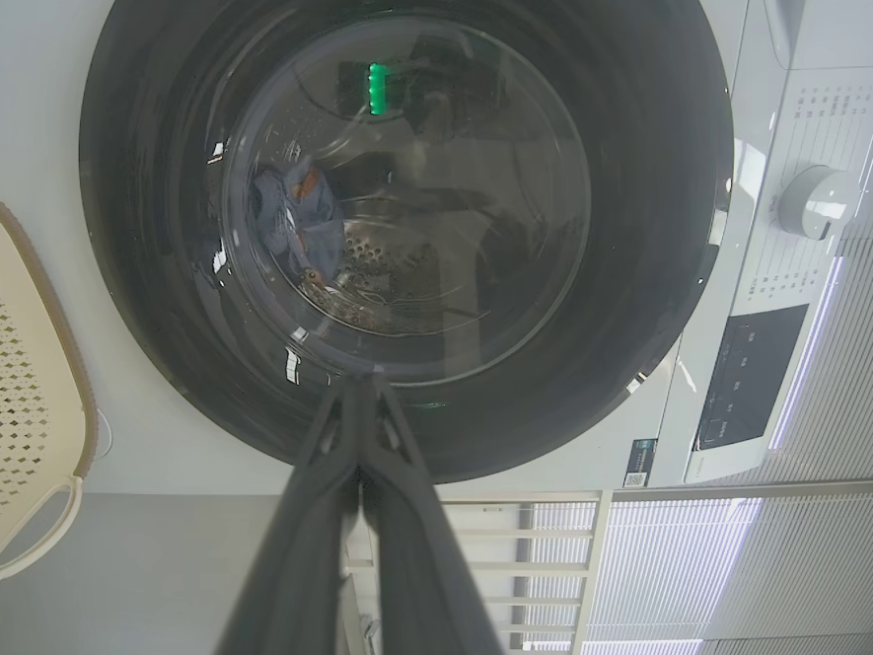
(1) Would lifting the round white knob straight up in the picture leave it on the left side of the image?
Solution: No.
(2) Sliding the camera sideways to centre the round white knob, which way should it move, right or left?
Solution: Right.
